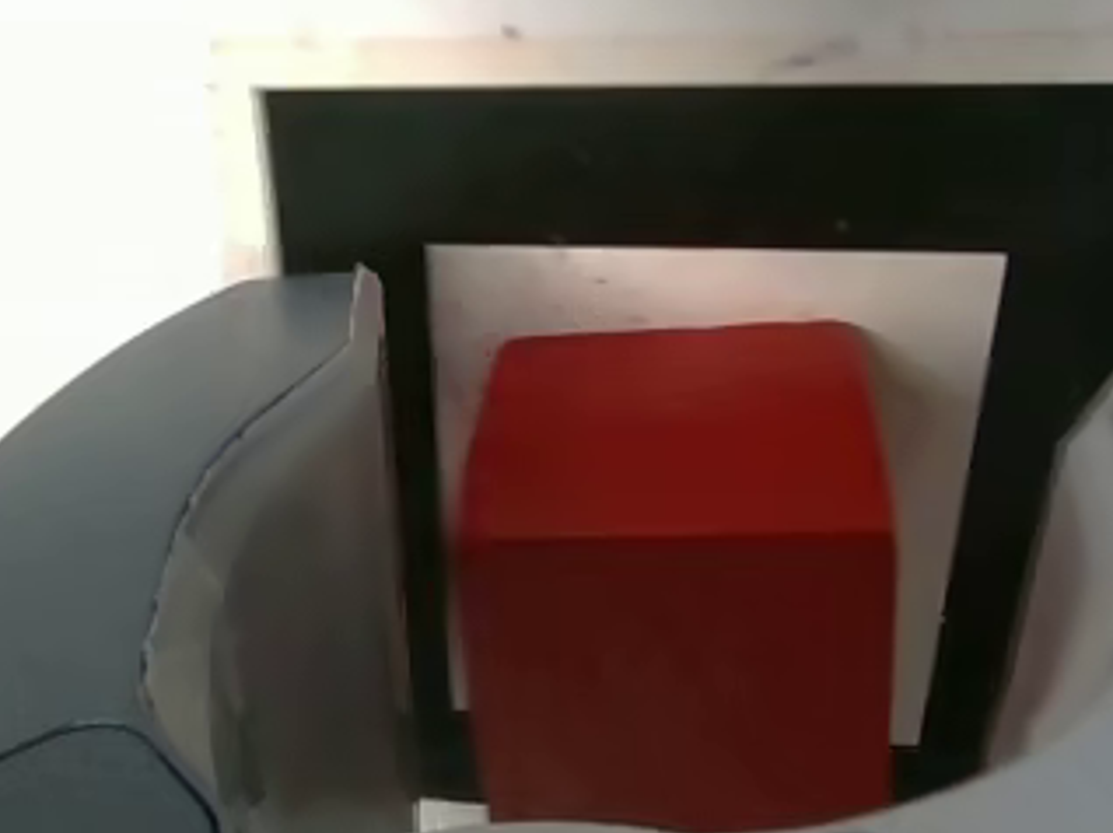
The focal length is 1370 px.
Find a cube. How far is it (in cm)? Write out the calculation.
Position in the image: (673, 575)
Endpoints: (457, 589), (894, 571)
Size in the image = sqrt((894 - 457)^2 + (589 - 571)^2) = 437 px
Physical size ≈ 3.9 cm
Depth = focal length * physical size / size in the image = 1370 * 3.9 / 437 = 12.2 cm
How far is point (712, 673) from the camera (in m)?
0.126
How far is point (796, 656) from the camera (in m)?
0.124
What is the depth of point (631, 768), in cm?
13.2
